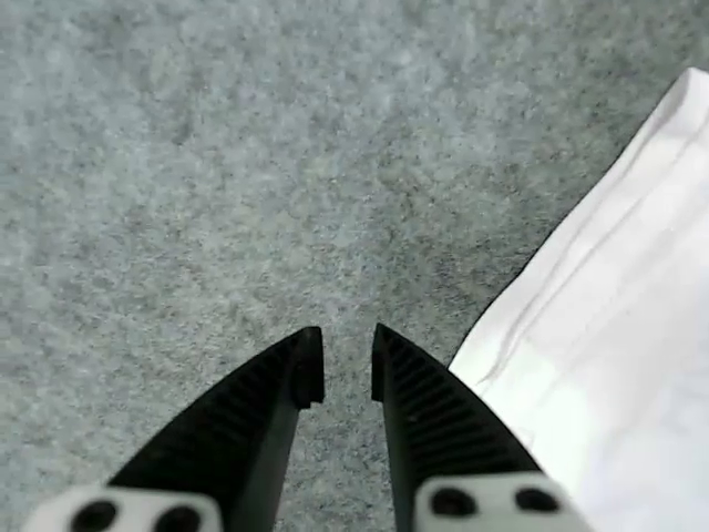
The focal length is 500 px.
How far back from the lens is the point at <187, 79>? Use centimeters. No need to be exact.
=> 13cm.
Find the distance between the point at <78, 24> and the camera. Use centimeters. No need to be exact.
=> 13cm.
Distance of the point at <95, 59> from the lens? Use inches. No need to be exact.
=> 5in.
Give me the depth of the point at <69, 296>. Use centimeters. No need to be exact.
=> 15cm.
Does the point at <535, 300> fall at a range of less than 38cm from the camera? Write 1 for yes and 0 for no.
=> 1
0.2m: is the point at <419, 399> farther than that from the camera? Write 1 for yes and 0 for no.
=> 0
